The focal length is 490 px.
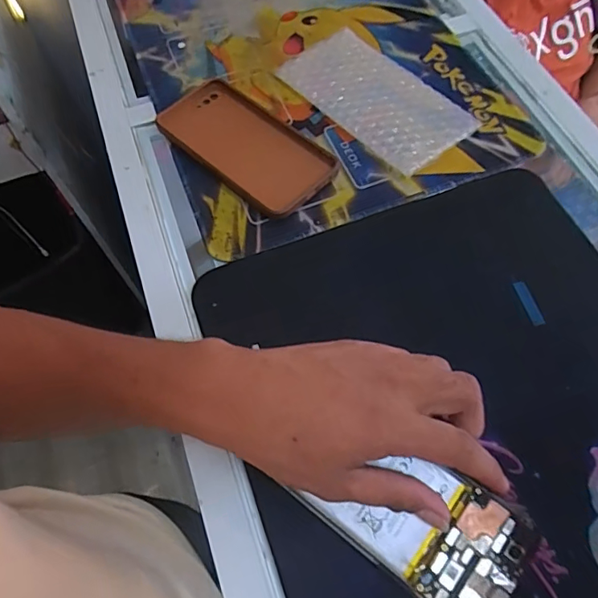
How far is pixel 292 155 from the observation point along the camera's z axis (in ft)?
1.391

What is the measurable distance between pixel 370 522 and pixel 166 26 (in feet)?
1.593

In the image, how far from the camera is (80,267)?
3.656 ft

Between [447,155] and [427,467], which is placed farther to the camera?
[447,155]

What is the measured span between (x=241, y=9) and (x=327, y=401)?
437 millimetres

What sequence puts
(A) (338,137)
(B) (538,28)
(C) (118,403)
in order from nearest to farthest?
(C) (118,403), (A) (338,137), (B) (538,28)

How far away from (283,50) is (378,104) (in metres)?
0.119

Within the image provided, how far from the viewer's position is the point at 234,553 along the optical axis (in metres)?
0.285

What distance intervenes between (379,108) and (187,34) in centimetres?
21.2

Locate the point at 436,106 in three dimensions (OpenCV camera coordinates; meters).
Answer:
(0.120, -0.169, 0.427)

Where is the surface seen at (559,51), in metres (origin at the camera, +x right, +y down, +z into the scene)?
(0.427, -0.407, 0.799)

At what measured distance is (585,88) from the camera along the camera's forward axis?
859 millimetres

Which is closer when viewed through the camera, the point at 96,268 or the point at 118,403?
the point at 118,403

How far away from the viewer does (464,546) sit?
0.270 meters

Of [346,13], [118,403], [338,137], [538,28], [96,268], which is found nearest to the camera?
[118,403]

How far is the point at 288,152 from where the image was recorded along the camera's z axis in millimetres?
425

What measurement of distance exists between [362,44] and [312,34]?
0.053 m

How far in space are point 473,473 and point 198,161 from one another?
306 millimetres

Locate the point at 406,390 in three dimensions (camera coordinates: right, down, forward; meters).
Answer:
(0.057, 0.048, 0.258)

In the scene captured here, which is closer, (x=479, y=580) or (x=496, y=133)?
(x=479, y=580)

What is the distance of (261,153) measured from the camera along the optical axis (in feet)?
1.404

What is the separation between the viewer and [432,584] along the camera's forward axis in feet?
0.872

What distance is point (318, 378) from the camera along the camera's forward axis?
256 millimetres
